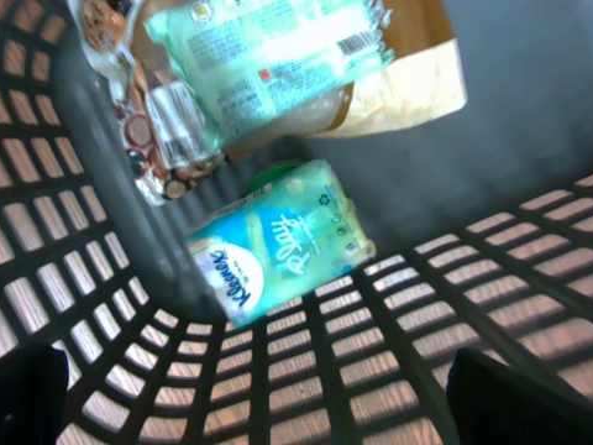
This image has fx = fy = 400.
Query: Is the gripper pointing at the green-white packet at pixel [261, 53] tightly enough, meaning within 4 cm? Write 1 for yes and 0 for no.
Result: 0
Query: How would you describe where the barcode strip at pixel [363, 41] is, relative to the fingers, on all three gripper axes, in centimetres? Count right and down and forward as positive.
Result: (+6.4, -6.5, +18.2)
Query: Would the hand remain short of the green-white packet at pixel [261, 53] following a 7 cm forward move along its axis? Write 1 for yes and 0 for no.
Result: 1
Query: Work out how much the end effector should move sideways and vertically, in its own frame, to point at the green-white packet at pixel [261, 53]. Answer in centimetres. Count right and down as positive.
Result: (+0.5, -5.9)
